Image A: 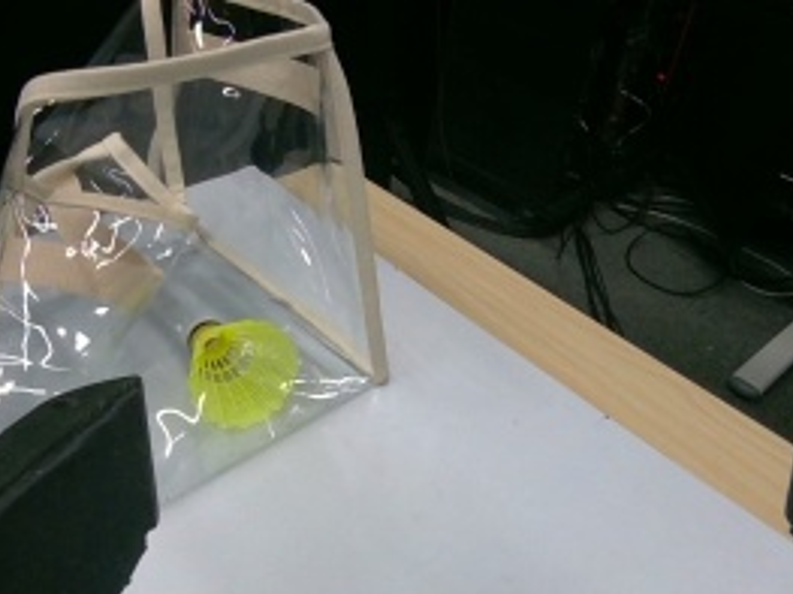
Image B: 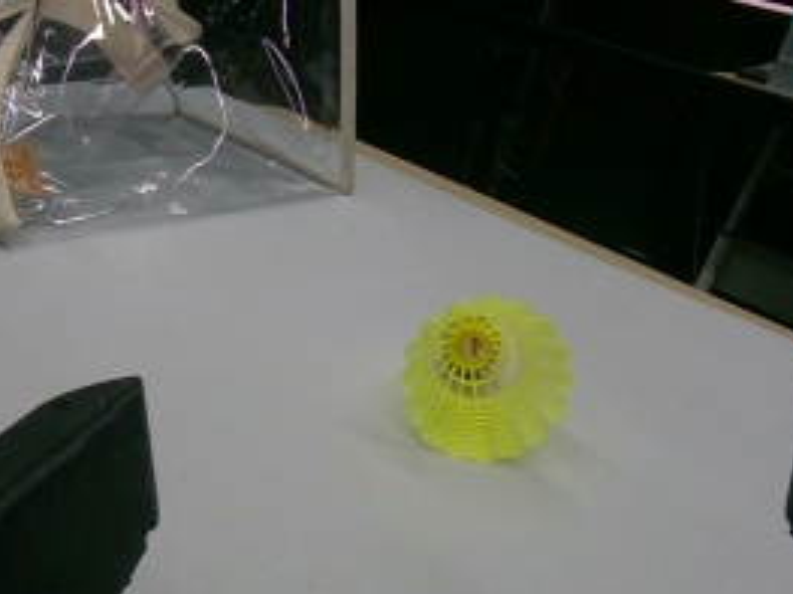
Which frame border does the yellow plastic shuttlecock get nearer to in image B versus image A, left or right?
right

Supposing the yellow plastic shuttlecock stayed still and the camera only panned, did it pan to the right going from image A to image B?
no

